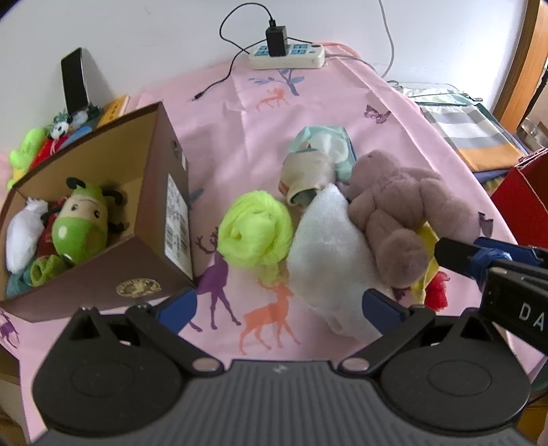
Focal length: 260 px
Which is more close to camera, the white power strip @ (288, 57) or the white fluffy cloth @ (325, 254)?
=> The white fluffy cloth.
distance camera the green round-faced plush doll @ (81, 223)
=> 235mm.
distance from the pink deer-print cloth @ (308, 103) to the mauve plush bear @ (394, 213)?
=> 292mm.
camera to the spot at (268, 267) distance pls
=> 255mm.
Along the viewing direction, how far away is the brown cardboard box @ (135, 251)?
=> 167mm.
